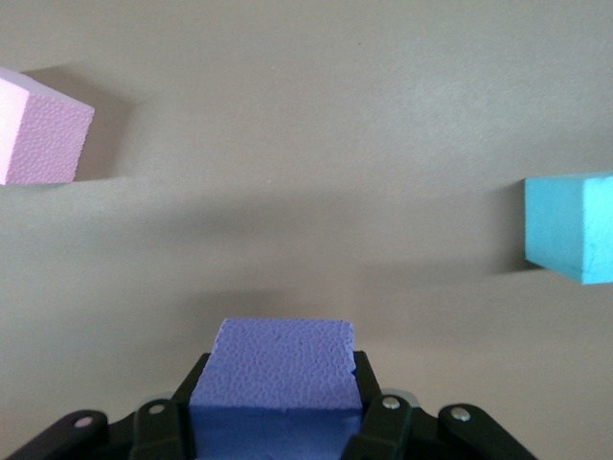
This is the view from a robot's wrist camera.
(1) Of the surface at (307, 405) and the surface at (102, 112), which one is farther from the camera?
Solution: the surface at (102, 112)
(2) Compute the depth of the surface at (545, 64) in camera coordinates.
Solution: around 244 millimeters
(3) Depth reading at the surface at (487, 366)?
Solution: around 281 millimeters
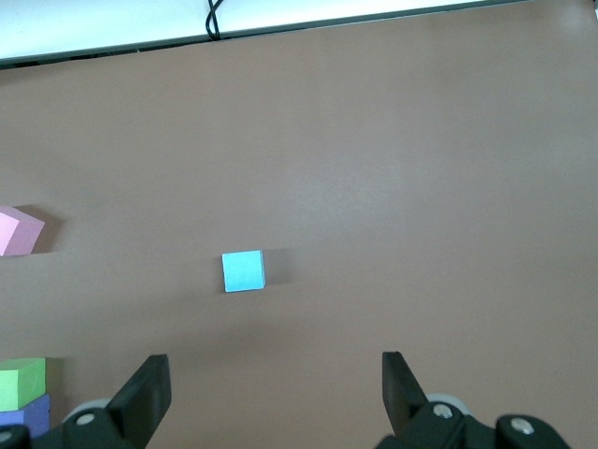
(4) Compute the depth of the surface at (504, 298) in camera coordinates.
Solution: around 625 millimeters
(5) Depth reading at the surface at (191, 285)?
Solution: around 611 millimeters
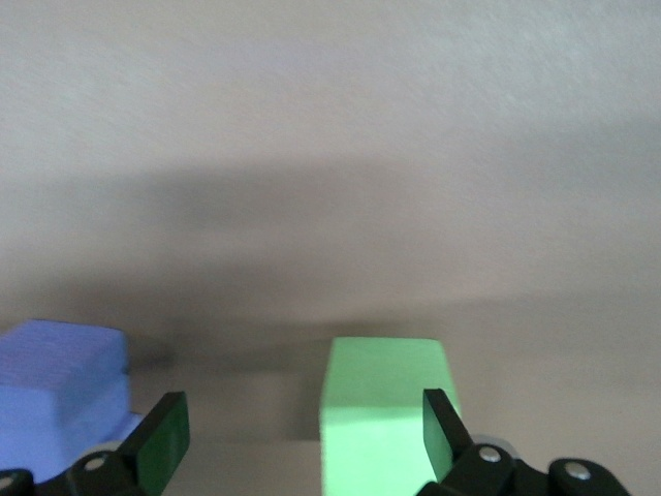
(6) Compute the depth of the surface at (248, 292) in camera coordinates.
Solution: around 222 millimeters
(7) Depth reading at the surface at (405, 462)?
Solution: around 167 millimeters
